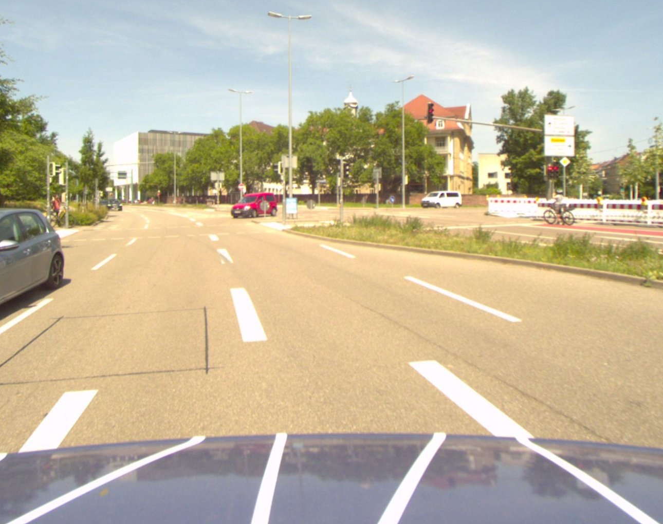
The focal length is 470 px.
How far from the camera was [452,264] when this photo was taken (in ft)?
35.5

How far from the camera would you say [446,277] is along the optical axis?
921 centimetres

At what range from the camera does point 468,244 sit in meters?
13.5

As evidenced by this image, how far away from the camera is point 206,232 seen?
21222 mm

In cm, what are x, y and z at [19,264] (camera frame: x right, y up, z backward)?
(-462, -5, -649)

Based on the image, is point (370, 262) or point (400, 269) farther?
point (370, 262)

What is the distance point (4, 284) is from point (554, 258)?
401 inches

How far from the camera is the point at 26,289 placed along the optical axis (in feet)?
22.1

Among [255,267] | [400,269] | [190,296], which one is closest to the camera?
[190,296]

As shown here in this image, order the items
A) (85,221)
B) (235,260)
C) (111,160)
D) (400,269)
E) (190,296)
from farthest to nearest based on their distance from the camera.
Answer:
(111,160) > (85,221) > (235,260) > (400,269) > (190,296)

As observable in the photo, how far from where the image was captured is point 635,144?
4390 centimetres

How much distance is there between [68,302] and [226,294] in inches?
103

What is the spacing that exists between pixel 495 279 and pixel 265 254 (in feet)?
21.1

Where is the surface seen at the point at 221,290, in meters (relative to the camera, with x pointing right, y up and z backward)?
(-2.04, -0.50, -8.41)

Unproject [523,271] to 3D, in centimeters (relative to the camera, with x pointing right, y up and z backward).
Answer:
(367, -13, -973)

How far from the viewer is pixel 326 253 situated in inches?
510

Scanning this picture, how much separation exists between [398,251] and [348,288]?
4.63m

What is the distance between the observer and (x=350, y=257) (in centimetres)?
1232

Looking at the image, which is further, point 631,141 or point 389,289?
point 631,141

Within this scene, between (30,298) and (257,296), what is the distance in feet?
12.8

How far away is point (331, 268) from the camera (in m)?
10.5

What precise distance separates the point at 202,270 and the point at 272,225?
1381cm

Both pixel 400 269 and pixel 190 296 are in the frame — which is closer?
pixel 190 296
